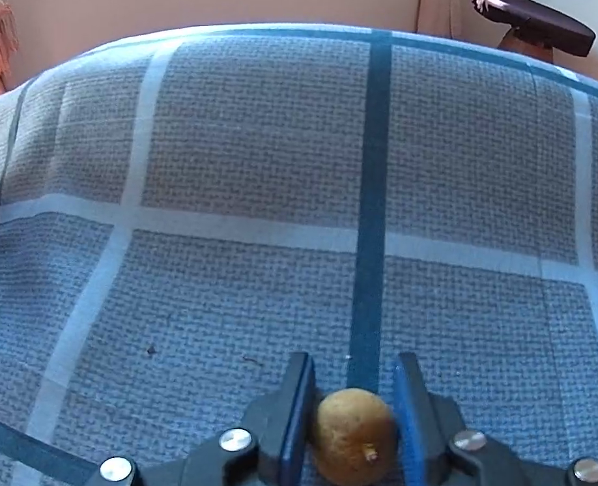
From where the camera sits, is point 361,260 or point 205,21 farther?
point 205,21

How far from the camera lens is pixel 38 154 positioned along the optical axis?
17.8 centimetres

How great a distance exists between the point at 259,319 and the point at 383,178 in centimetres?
7.5

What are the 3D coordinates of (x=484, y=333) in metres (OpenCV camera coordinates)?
(0.068, 0.033, 0.132)

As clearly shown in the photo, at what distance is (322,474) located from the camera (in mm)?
98

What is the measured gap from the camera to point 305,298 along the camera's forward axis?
0.474 feet

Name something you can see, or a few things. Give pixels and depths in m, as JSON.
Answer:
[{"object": "cloth", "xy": [259, 157], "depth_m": 0.163}, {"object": "little brown fruit", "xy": [354, 435], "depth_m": 0.092}]

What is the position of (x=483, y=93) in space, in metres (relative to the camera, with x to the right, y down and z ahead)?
(0.083, -0.070, 0.160)

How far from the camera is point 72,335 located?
0.130 meters

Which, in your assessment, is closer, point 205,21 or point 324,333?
point 324,333

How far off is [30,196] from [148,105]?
0.080 metres

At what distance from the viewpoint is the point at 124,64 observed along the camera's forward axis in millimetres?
175

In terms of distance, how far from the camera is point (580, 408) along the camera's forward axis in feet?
0.359

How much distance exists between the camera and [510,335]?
0.131 meters

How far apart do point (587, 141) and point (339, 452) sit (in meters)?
0.180

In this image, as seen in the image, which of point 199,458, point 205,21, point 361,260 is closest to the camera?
point 199,458

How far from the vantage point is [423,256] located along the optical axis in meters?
0.149

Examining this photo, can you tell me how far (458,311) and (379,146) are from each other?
75mm
